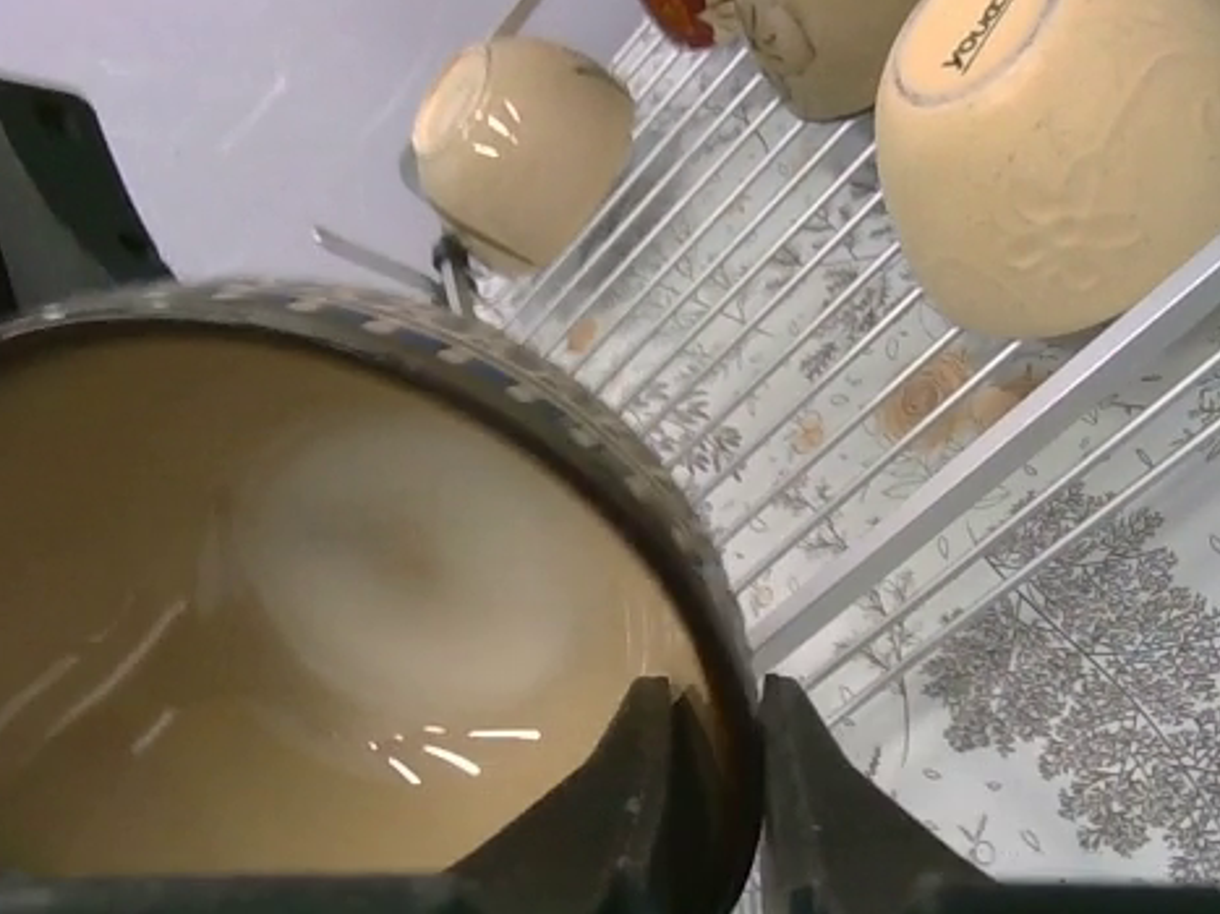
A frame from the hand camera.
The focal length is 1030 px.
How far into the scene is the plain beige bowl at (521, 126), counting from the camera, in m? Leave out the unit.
0.456
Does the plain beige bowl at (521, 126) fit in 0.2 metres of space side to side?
yes
